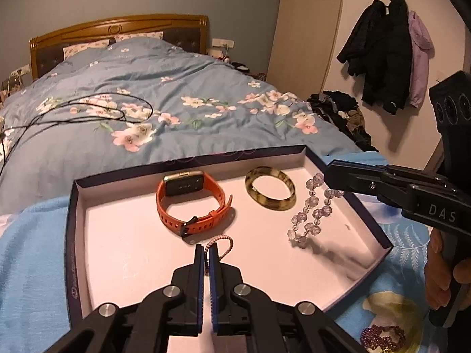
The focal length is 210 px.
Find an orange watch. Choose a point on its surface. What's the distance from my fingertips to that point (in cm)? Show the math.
Where the fingertips would meet: at (204, 250), depth: about 13.1 cm
Orange watch: at (193, 181), depth: about 20.8 cm
Forward = object depth - fingertip depth = 20.8 - 13.1 = 7.7 cm
Right of the fingertips: about -1.1 cm
Down from the fingertips: about -5.0 cm
Distance = sqrt(forward^2 + right^2 + down^2) = sqrt(7.7^2 + (-1.1)^2 + (-5.0)^2) = 9.2 cm
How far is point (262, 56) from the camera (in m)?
2.035
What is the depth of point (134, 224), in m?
0.186
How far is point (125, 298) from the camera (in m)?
0.138
